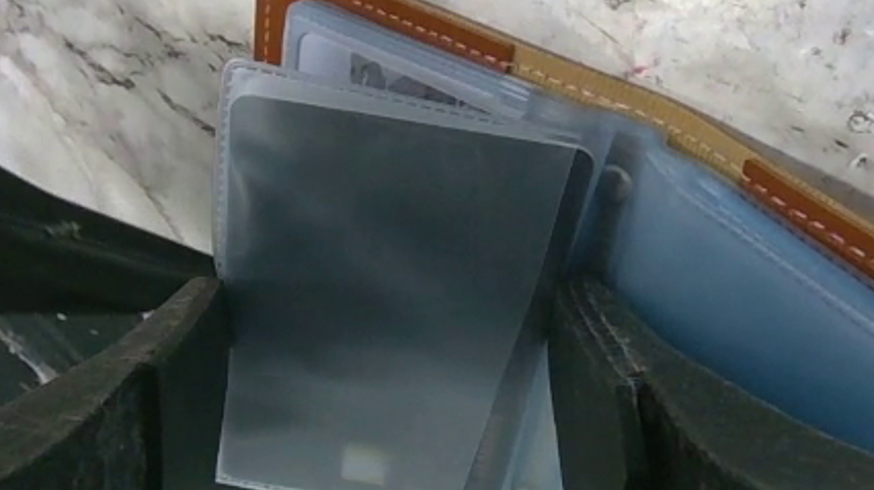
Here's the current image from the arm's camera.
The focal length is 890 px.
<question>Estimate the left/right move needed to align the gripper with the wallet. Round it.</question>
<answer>1 centimetre to the right</answer>
